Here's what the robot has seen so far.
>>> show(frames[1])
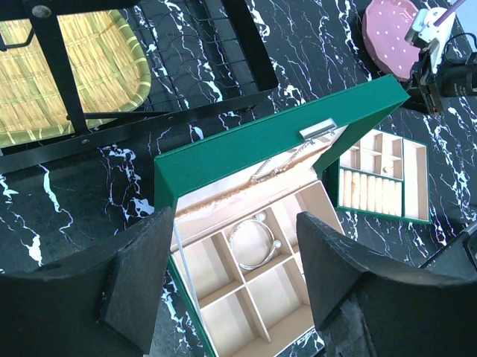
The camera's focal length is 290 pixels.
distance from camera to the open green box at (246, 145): 19.3 cm.
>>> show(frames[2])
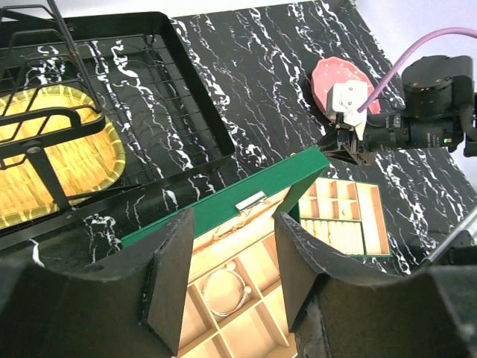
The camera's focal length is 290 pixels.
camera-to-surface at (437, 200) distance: 72.8 cm.
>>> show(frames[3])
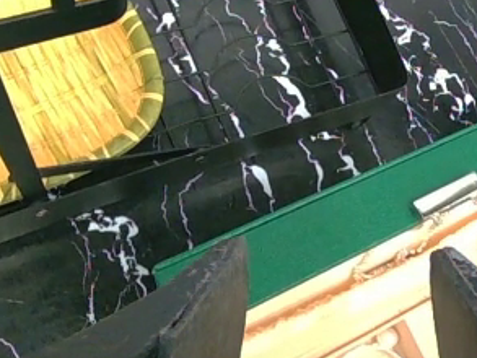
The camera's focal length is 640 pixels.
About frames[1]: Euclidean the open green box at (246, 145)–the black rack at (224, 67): 29.9 cm.
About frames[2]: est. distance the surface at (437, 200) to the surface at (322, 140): 43.1 cm.
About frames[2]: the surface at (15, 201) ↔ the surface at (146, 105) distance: 24.7 cm.
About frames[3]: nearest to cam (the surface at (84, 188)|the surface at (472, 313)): The surface at (472, 313).
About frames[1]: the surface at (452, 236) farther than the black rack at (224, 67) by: 13.0 cm.
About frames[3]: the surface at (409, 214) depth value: 24.2 cm.
